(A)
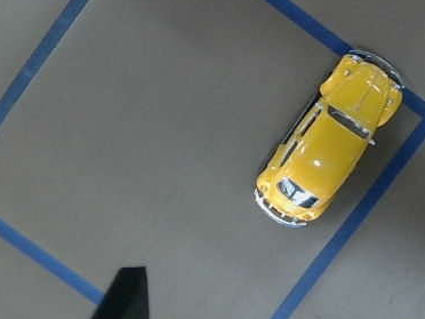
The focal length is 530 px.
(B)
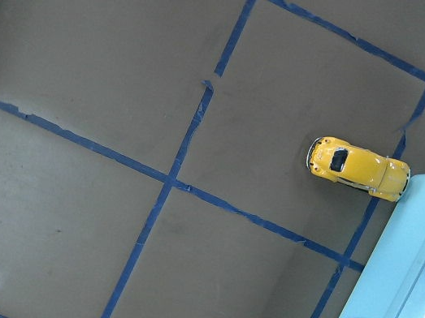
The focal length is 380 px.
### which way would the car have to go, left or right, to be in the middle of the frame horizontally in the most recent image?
left

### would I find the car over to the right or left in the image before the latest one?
right

